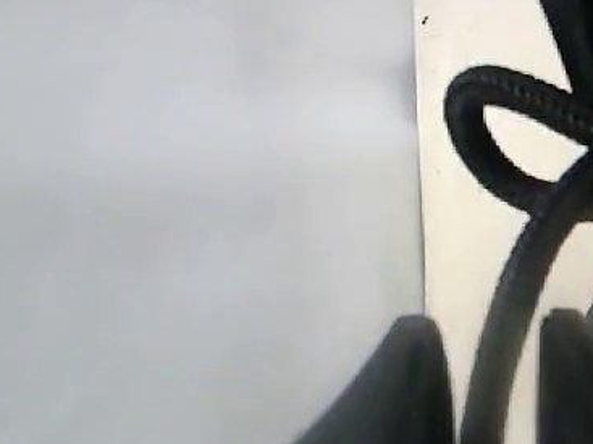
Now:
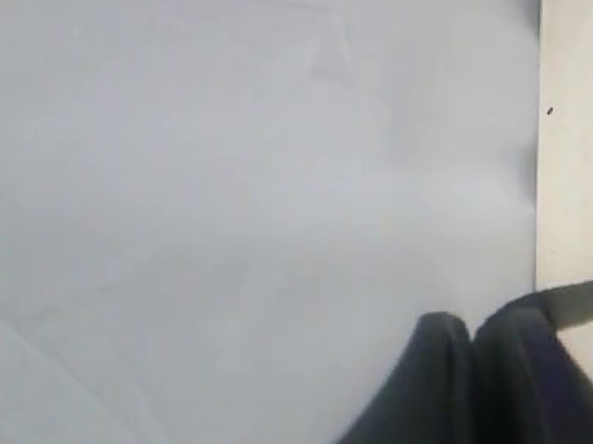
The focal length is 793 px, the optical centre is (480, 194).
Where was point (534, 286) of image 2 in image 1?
[423, 210]
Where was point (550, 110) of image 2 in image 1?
[425, 19]
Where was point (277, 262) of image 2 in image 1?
[109, 208]
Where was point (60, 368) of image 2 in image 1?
out of view
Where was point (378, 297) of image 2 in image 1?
[240, 238]
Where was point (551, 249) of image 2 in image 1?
[436, 168]
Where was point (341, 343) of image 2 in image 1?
[199, 291]
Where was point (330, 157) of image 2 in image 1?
[167, 87]
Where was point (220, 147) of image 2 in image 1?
[25, 83]
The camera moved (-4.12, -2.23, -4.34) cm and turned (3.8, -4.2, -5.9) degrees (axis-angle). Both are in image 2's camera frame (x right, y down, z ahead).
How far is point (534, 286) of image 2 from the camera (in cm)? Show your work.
In image 1: (423, 210)
Lens distortion: small
With the camera's turn undone = (423, 210) rotated by (-3.8, 4.2, 5.9) degrees = (477, 260)
Shift in x = 477 − 534 = -57 px
Pixels from centre = 477 − 480 = -3 px
Depth = (focal length × move right − pixels from centre × move ahead) ÷ shift = (793 × (-4.12) − (-3) × (-4.34)) ÷ (-57) = (-3267.16 − 13.02) ÷ (-57) = -3280.18 ÷ (-57) = 57.5 cm
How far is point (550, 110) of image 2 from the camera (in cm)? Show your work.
In image 1: (425, 19)
Lens distortion: small
With the camera's turn undone = (425, 19) rotated by (-3.8, 4.2, 5.9) degrees = (499, 72)
Shift in x = 499 − 550 = -51 px
Pixels from centre = 499 − 480 = 19 px
Depth = (focal length × move right − pixels from centre × move ahead) ÷ shift = (793 × (-4.12) − 19 × (-4.34)) ÷ (-51) = (-3267.16 − (-82.46)) ÷ (-51) = -3184.7 ÷ (-51) = 62.4 cm
